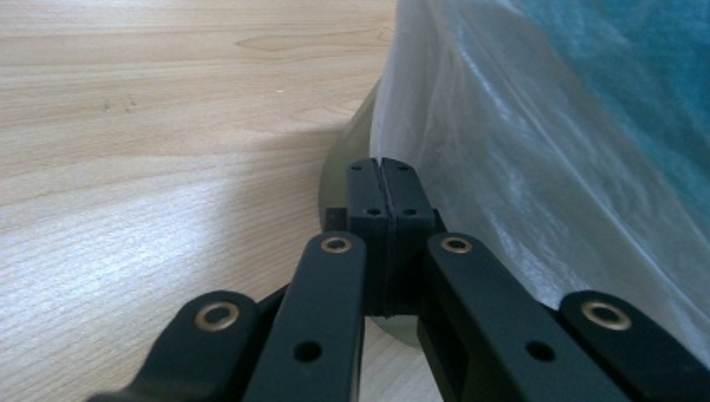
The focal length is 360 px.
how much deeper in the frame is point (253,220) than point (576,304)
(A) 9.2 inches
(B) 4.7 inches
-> B
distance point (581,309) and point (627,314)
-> 0.3 inches
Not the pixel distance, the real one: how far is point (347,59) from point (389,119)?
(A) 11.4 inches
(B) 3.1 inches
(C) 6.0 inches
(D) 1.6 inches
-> C
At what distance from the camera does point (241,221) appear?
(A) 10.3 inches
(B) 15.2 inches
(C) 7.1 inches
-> C
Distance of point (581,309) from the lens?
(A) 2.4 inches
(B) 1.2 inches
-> A
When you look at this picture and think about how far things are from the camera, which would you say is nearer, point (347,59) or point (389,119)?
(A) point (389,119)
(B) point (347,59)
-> A
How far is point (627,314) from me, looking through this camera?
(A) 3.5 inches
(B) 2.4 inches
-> B
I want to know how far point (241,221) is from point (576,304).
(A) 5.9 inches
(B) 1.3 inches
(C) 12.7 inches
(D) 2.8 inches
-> A
